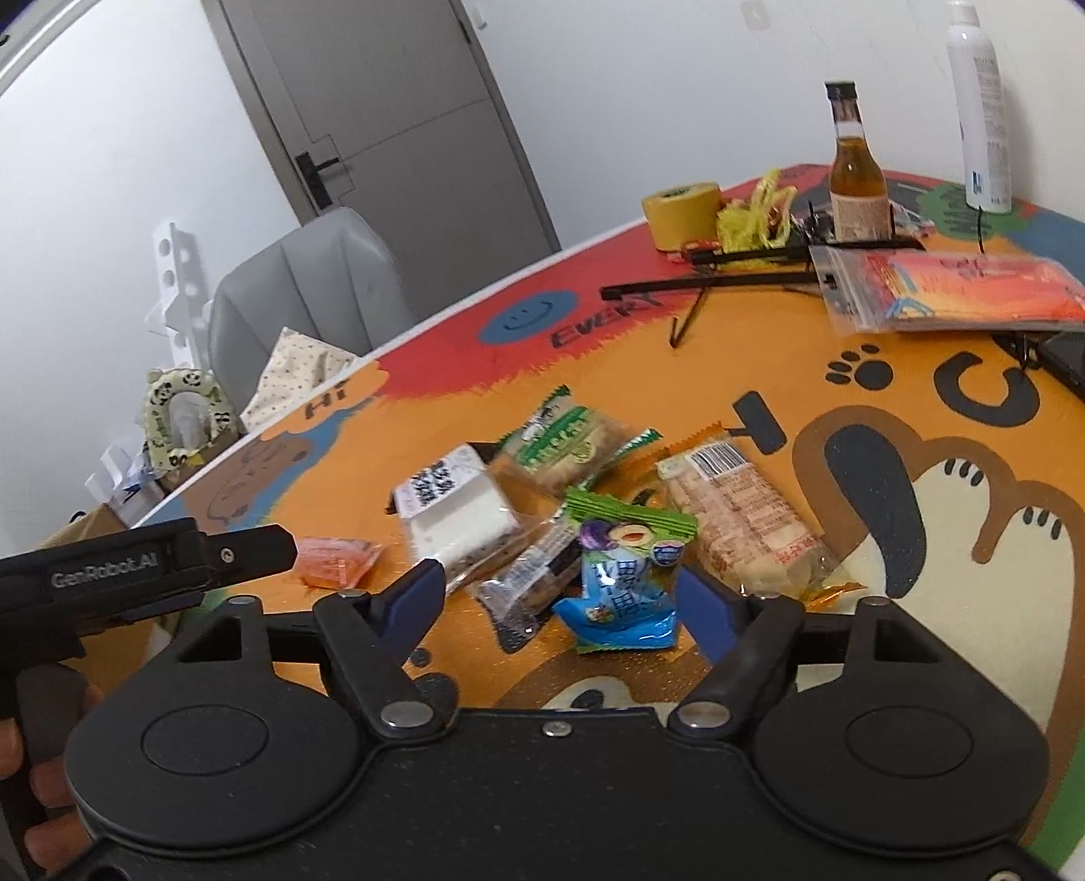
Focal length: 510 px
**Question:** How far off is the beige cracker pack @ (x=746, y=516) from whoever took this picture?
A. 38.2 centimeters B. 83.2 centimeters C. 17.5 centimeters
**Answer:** C

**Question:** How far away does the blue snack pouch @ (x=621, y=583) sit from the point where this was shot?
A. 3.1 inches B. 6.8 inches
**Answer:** B

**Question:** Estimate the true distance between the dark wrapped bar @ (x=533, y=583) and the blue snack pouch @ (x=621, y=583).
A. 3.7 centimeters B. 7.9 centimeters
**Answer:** A

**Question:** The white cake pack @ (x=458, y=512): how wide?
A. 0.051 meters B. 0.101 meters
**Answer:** A

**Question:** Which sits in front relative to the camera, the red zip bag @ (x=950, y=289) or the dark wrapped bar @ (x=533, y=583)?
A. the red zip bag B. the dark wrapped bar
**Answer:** B

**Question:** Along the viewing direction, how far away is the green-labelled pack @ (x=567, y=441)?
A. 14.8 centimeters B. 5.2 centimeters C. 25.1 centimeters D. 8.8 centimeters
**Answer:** C

